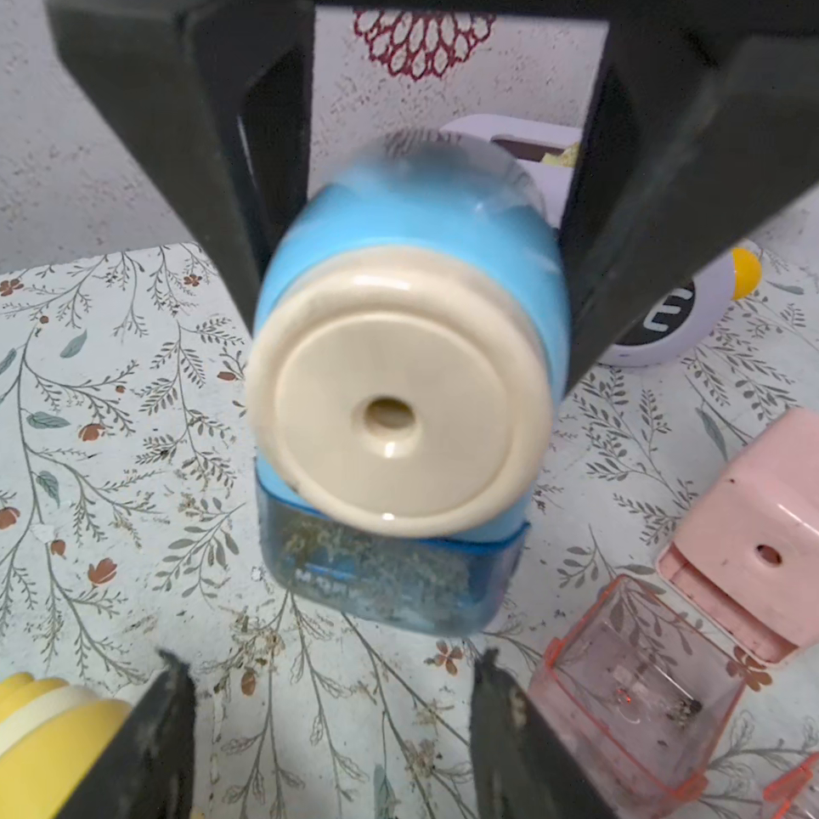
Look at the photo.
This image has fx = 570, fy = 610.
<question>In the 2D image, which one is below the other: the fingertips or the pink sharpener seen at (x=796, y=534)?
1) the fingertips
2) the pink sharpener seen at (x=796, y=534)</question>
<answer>1</answer>
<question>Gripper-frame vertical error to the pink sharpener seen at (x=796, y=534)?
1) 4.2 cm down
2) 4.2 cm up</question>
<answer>1</answer>
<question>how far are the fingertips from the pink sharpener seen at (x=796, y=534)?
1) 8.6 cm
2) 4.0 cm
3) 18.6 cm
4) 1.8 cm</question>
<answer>3</answer>
